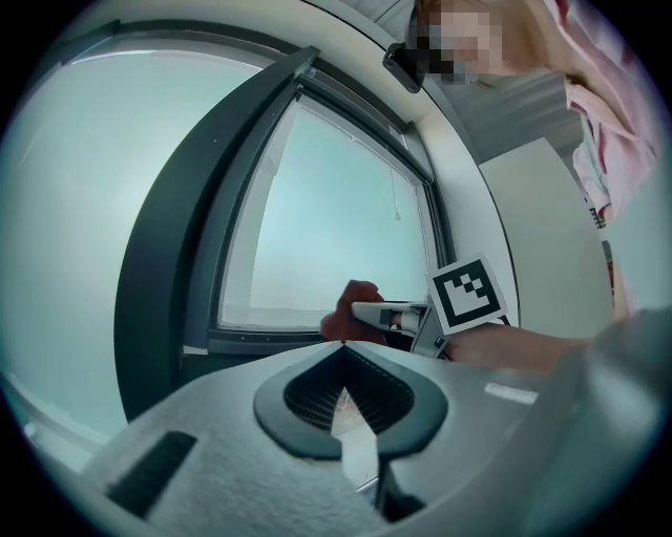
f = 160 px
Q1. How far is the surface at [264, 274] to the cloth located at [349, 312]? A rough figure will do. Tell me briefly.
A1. Roughly 7 in.

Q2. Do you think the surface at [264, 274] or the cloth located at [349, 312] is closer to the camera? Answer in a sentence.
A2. The closer one is the cloth located at [349, 312].

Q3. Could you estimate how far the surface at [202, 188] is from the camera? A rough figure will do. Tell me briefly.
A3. Estimated at 6 in.

